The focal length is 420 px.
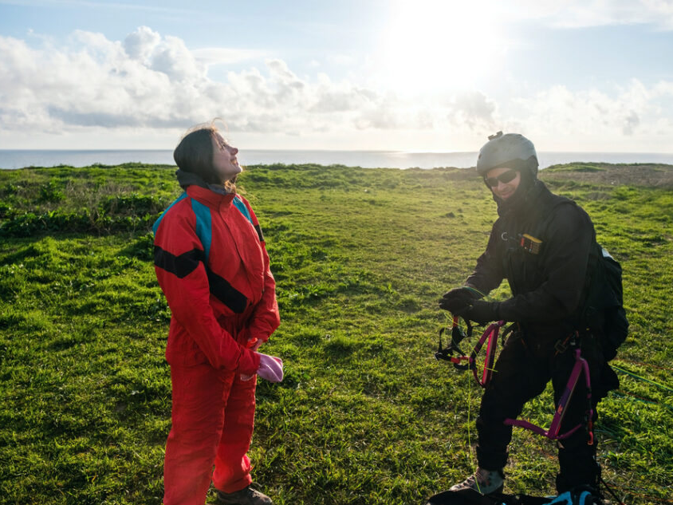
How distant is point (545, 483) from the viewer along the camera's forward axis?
3724 mm

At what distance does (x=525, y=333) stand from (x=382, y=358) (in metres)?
3.04

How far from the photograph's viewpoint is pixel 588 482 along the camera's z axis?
2.96 metres

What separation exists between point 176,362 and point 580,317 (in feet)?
9.10

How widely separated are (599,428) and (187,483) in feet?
13.8

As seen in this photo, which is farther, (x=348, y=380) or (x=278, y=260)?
(x=278, y=260)

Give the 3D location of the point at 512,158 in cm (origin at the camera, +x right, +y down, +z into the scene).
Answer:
(130, -69, 304)

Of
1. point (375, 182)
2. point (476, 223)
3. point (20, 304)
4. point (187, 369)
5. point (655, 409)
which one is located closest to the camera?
point (187, 369)

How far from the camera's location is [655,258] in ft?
36.6

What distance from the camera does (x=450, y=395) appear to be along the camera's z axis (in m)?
5.07

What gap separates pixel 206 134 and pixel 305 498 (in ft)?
10.1

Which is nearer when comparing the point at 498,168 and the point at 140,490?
the point at 498,168

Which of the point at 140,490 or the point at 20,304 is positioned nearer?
the point at 140,490

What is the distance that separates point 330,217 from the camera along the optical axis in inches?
628

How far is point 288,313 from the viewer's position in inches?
293

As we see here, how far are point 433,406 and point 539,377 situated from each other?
199cm

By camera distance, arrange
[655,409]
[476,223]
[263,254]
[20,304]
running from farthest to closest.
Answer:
1. [476,223]
2. [20,304]
3. [655,409]
4. [263,254]

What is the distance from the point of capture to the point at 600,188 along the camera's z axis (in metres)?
23.2

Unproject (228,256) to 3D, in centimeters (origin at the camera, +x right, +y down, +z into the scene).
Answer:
(-71, 3, 274)

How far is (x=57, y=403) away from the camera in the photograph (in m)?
4.78

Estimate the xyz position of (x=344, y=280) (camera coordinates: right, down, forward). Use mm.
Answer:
(171, 614, 9131)

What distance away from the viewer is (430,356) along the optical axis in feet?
20.0

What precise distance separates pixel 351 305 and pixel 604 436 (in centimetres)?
453
